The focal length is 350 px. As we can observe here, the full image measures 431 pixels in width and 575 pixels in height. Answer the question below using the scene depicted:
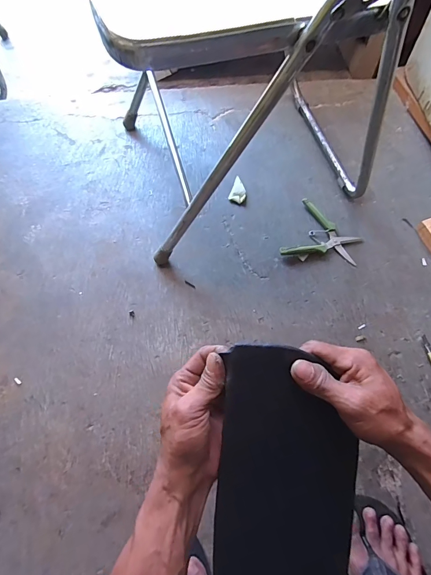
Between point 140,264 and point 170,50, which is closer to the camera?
point 170,50

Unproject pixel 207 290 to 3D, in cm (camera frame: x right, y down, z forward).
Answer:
(-1.6, 0.5, 70.4)

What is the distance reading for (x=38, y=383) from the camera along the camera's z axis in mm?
629

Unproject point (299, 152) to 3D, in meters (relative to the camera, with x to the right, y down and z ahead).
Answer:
(0.208, -0.336, 0.856)

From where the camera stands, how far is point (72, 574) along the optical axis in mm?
523

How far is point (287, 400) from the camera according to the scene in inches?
13.22

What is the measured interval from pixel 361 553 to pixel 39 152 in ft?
3.345

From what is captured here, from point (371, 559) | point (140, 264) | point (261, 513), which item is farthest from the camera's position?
point (140, 264)

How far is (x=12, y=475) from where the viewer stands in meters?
0.574

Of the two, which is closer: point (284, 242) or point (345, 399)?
point (345, 399)

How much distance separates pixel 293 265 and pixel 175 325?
0.270 m

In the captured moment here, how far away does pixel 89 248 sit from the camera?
0.748 metres

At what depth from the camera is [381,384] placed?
0.317 m

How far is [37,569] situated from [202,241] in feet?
1.980

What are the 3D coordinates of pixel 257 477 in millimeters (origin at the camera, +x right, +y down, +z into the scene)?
(41, 185, 345)

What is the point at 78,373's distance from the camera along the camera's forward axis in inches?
25.06

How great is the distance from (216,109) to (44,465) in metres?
0.876

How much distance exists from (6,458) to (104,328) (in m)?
0.257

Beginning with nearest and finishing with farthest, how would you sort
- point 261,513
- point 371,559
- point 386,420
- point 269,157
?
point 386,420 → point 261,513 → point 371,559 → point 269,157

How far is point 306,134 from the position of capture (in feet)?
2.859

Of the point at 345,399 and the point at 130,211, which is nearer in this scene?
the point at 345,399

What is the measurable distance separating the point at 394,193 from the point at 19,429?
0.895m

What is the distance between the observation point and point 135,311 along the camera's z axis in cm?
68.8
